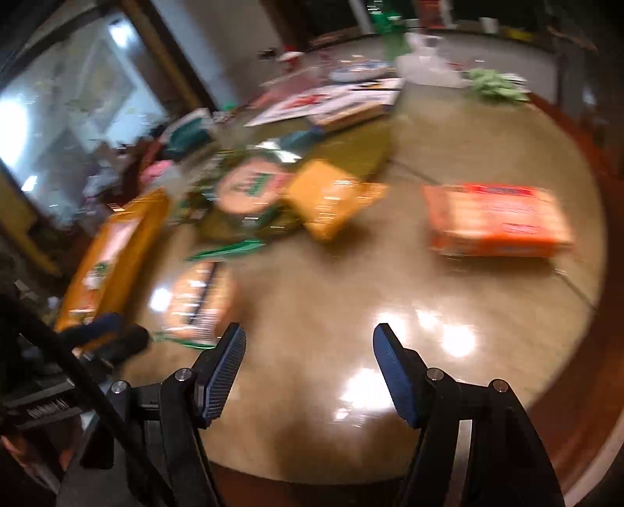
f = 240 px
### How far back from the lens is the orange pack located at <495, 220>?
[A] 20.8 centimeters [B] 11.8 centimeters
[B]

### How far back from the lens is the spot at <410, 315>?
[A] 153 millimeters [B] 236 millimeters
[A]

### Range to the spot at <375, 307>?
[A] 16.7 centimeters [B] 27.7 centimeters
[A]

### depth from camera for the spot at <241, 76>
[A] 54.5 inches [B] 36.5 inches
[A]

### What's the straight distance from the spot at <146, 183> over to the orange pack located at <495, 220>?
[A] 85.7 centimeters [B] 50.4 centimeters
[A]

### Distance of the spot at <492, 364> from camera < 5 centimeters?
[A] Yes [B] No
[B]

